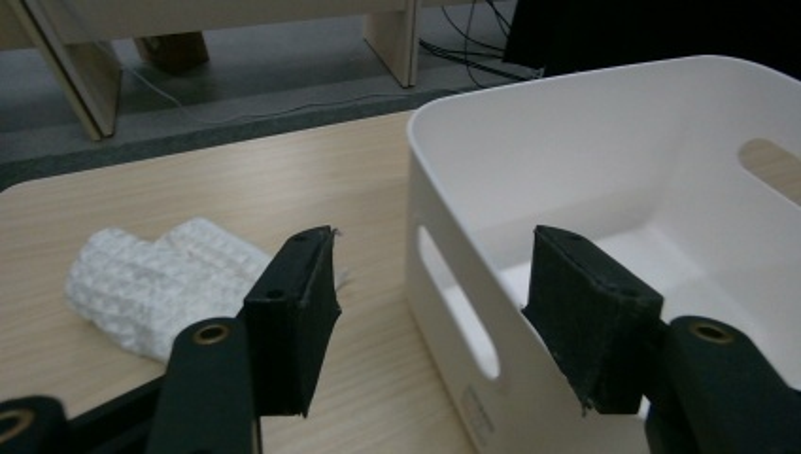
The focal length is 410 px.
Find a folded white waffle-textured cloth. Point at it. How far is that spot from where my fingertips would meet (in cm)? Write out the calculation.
Where the fingertips would meet: at (435, 254), depth ≈ 11.4 cm
Folded white waffle-textured cloth: at (152, 279), depth ≈ 26.8 cm
Ahead = object depth − fingertip depth = 26.8 − 11.4 = 15.4 cm
Right of the fingertips ≈ -17.3 cm
Down from the fingertips ≈ 2.7 cm
Straight-line distance = √(ahead² + right² + down²) = √(15.4² + (-17.3)² + 2.7²) = 23.3 cm
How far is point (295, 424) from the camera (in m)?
0.247
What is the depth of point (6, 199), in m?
0.363
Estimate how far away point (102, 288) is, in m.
0.267
